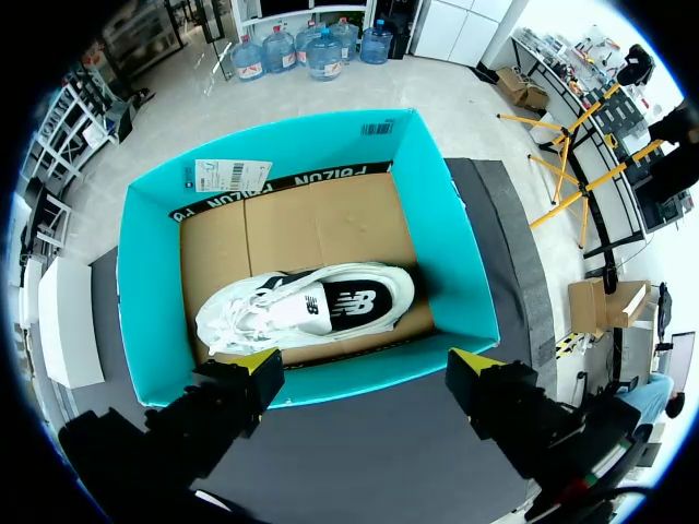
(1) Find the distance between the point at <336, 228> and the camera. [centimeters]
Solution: Measured from the camera, the point at <336, 228> is 34.5 centimeters away.
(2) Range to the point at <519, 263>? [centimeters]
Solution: The distance between the lens and the point at <519, 263> is 38.2 centimeters.
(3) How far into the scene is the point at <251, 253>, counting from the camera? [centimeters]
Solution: From the viewpoint of this photo, the point at <251, 253> is 32.3 centimeters away.
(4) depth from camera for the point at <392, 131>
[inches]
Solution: From the viewpoint of this photo, the point at <392, 131> is 10.3 inches away.
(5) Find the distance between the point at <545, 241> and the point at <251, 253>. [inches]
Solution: From the point at <545, 241> to the point at <251, 253> it is 72.2 inches.
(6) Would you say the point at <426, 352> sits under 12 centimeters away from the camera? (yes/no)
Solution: no
